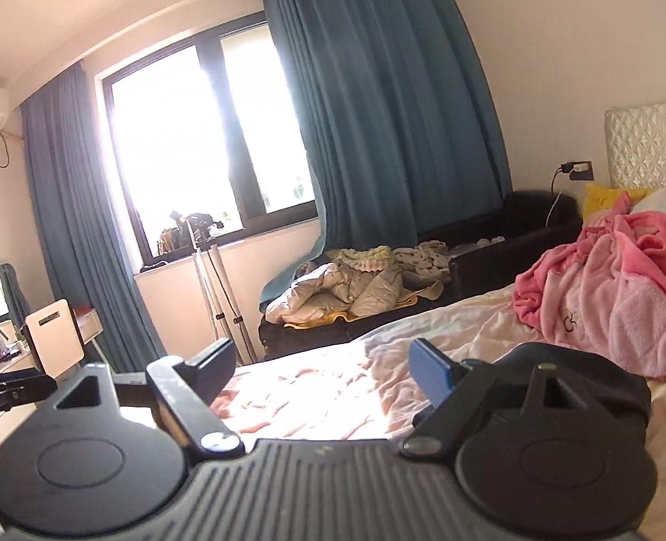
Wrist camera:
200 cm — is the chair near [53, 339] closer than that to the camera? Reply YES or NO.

YES

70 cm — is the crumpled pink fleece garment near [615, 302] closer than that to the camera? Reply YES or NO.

YES

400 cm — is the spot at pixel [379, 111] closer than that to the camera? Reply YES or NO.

YES

